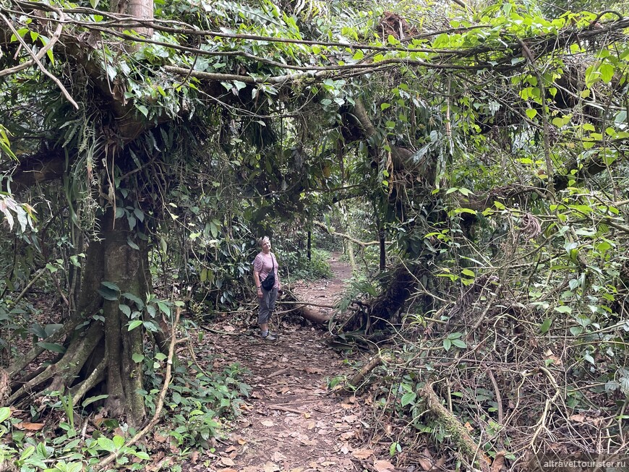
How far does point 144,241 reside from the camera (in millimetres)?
4184

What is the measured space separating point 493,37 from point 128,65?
114 inches

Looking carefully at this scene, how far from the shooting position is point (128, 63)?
3.04 m

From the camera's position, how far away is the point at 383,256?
22.6 ft

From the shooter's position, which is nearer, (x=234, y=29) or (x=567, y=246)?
(x=567, y=246)

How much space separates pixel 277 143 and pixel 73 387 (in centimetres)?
344

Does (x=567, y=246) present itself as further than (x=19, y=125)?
No

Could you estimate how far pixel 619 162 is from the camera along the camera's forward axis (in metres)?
3.43

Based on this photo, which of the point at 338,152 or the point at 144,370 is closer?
the point at 144,370

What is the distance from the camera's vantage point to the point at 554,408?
290 cm

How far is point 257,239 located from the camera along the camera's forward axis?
7980 mm

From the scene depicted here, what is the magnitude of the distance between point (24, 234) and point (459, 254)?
4.93 m

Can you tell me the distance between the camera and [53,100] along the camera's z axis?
10.7 ft

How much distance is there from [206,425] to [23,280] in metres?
3.47

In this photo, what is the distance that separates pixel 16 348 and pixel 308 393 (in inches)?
149

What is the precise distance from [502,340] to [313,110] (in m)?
3.12

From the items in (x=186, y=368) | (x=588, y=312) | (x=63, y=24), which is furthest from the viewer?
(x=186, y=368)

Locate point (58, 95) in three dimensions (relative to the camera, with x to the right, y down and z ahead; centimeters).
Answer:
(-211, -116, 317)

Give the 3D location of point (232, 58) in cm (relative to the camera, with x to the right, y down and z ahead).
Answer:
(-78, -170, 366)

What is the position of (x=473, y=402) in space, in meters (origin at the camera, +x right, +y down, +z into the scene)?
(1.44, 1.50, 3.46)

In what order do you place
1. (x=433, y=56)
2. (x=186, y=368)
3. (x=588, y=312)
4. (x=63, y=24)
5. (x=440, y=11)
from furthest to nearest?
(x=440, y=11)
(x=186, y=368)
(x=433, y=56)
(x=588, y=312)
(x=63, y=24)

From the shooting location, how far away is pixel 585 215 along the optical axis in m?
2.62

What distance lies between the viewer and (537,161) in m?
4.13
